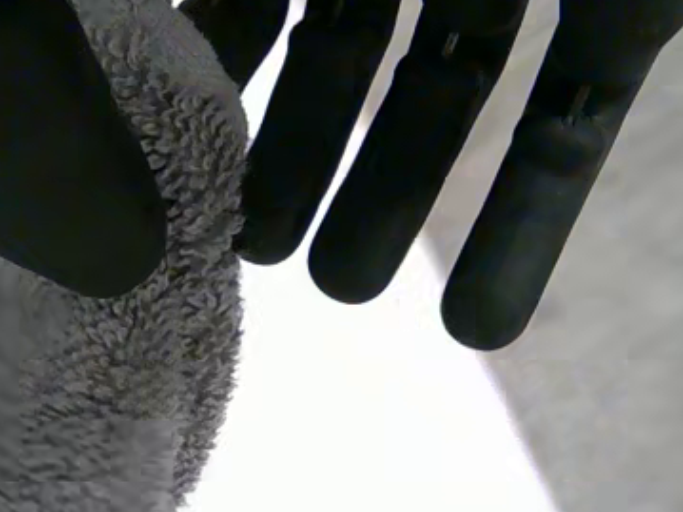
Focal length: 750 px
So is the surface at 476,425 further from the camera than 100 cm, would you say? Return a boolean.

False

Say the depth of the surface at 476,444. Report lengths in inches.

25.8

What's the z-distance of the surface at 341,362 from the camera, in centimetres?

56.4

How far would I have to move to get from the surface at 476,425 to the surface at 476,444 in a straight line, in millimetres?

18

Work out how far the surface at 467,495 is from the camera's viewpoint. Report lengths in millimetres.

611

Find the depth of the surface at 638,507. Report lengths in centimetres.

66.1

